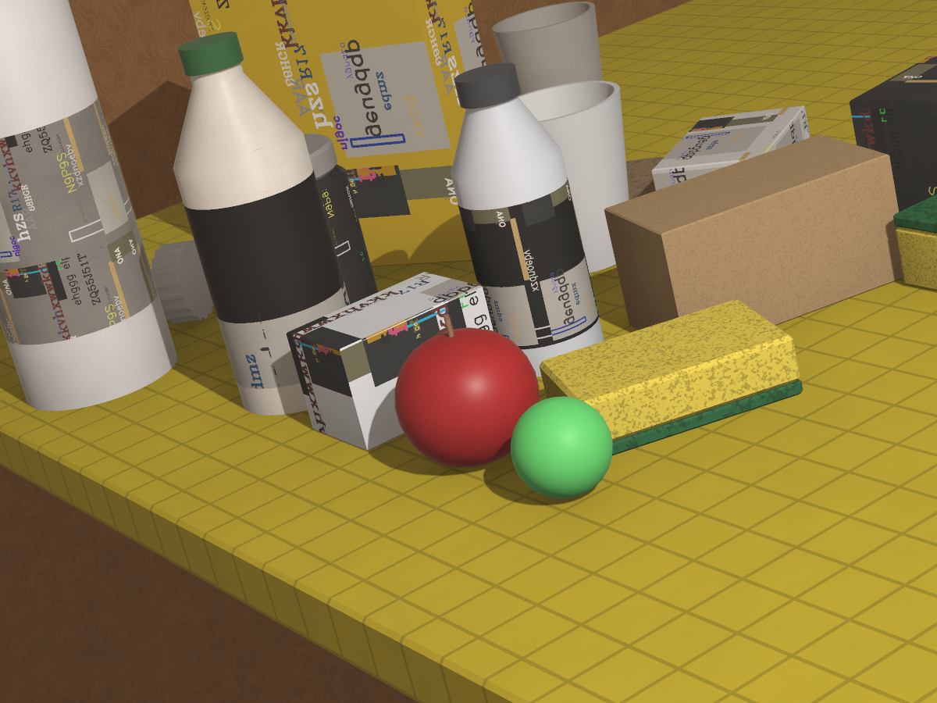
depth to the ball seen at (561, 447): 81.5 cm
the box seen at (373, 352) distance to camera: 93.3 cm
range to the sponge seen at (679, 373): 86.7 cm
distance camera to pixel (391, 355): 93.9 cm
